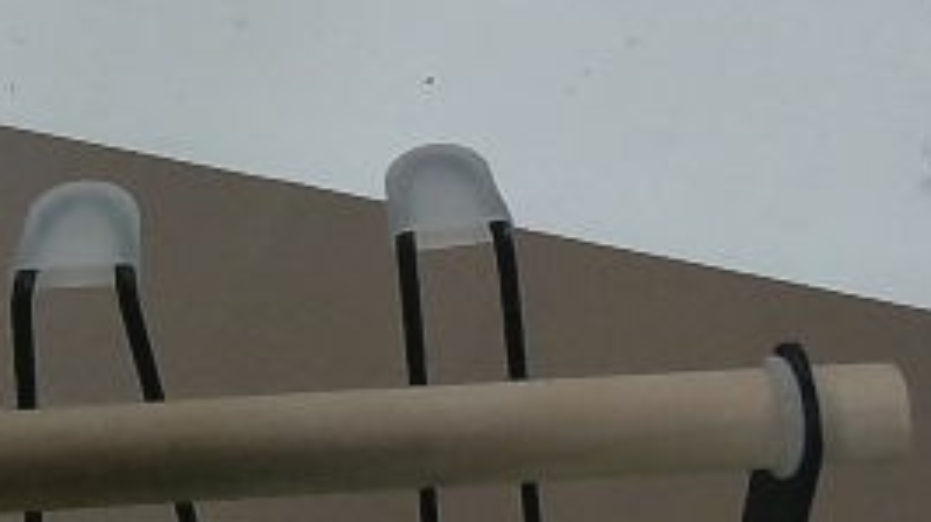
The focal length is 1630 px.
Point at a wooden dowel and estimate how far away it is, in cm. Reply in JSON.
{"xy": [96, 446], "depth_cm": 21.7}
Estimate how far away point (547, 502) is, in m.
0.426
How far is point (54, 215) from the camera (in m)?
0.277
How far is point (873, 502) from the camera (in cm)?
42.6
